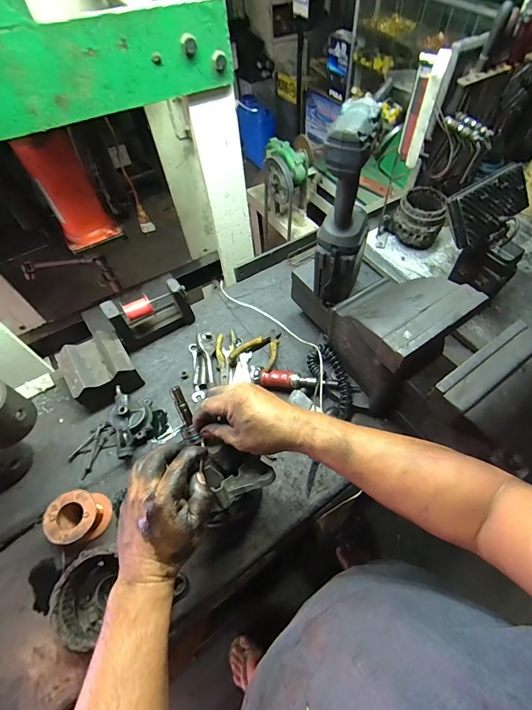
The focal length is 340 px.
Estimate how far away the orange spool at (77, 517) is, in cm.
58.1
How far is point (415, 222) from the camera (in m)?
0.881
